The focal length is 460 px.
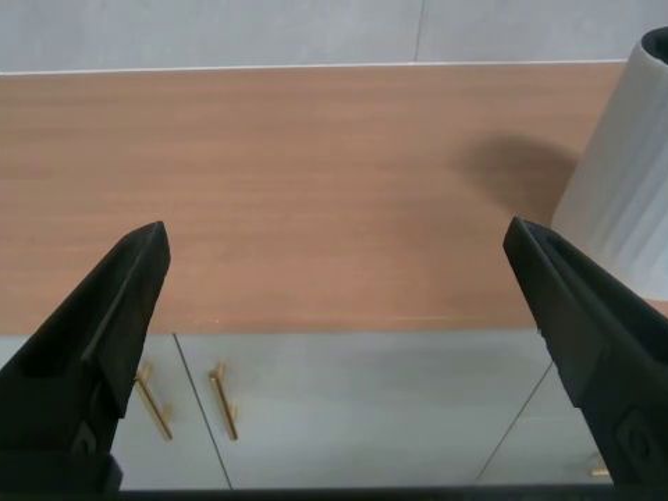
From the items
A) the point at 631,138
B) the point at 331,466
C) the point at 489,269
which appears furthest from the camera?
the point at 331,466

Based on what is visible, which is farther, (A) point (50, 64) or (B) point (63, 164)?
(A) point (50, 64)

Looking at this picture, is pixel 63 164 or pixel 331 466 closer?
pixel 63 164

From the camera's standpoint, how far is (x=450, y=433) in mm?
632

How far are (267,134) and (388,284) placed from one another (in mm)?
334

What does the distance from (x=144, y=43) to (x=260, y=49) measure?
0.22 metres

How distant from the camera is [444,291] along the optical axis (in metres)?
0.43

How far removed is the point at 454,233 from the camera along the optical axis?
500mm

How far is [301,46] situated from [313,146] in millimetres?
310

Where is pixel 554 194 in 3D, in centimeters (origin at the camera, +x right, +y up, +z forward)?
(26.7, 6.9, 56.1)

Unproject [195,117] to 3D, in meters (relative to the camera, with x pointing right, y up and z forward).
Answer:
(-0.219, 0.210, 0.696)

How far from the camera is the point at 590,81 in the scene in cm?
83.0

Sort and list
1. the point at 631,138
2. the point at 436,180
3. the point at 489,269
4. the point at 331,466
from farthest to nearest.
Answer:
the point at 331,466 > the point at 436,180 > the point at 489,269 > the point at 631,138

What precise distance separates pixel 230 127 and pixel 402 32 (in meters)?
0.39

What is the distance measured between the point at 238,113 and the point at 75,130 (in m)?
0.25

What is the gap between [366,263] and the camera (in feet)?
1.51

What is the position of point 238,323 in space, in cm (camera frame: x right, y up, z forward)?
(-8.7, -6.6, 39.9)

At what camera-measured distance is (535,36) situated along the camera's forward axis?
84.6 centimetres

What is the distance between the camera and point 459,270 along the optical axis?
1.497ft

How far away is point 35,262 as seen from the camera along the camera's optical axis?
45.0 cm

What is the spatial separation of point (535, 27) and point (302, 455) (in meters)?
0.84

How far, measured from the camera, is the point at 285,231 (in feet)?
1.62

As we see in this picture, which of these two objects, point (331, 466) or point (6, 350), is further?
point (331, 466)
